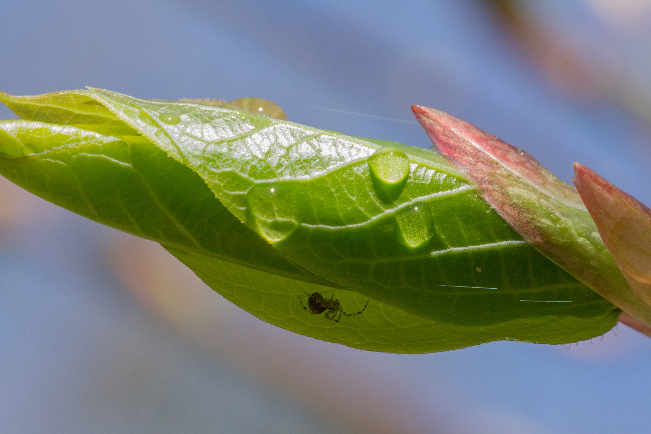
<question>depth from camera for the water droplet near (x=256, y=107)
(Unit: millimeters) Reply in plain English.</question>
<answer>The depth of the water droplet near (x=256, y=107) is 42 mm.</answer>
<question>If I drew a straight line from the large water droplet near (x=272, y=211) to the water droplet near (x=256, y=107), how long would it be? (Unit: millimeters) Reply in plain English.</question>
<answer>The real-world distance between the large water droplet near (x=272, y=211) and the water droplet near (x=256, y=107) is approximately 12 mm.</answer>
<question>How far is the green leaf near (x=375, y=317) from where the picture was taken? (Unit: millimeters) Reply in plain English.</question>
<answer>The camera sees the green leaf near (x=375, y=317) at a depth of 39 mm.</answer>
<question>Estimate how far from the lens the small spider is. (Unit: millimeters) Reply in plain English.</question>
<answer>The small spider sits 39 mm from the camera.</answer>
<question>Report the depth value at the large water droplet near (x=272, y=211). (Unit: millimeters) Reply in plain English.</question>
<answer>The camera's distance to the large water droplet near (x=272, y=211) comes out to 33 mm.</answer>
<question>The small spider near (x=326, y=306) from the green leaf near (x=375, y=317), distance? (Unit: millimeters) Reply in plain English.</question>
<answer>In the real scene, the small spider near (x=326, y=306) and the green leaf near (x=375, y=317) are separated by 3 mm, point to point.</answer>
